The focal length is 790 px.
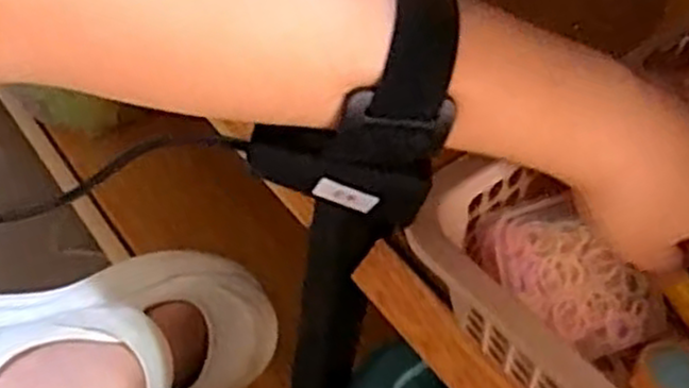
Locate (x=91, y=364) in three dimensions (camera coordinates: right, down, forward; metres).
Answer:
(-0.137, 0.093, 0.419)

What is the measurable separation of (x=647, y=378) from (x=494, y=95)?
0.621 feet

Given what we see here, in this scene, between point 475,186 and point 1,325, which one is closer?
point 475,186

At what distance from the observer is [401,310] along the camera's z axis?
0.416 m

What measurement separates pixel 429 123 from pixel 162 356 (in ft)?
0.897

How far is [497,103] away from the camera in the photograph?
0.846 feet

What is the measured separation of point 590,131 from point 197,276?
323 mm

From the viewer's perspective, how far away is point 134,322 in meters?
0.454

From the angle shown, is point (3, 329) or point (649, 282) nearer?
point (649, 282)

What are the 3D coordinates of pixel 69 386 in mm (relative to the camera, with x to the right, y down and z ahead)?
(-144, 101, 401)

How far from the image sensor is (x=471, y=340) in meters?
0.392

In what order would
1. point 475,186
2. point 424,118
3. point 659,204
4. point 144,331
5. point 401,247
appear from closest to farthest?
1. point 424,118
2. point 659,204
3. point 475,186
4. point 401,247
5. point 144,331

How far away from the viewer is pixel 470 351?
39.3 cm

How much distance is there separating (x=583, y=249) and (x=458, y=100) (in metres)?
0.146

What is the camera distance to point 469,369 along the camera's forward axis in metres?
0.393

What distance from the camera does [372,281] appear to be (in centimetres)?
42.6

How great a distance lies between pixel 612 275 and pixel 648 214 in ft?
0.275

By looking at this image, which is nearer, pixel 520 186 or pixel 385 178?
pixel 385 178

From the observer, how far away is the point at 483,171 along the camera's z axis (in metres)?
0.360

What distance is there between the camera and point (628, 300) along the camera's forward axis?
38.6cm

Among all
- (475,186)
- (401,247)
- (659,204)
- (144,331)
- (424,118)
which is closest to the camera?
(424,118)

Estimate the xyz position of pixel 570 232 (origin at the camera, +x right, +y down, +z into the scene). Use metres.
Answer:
(0.098, 0.016, 0.374)

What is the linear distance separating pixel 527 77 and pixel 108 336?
11.33 inches
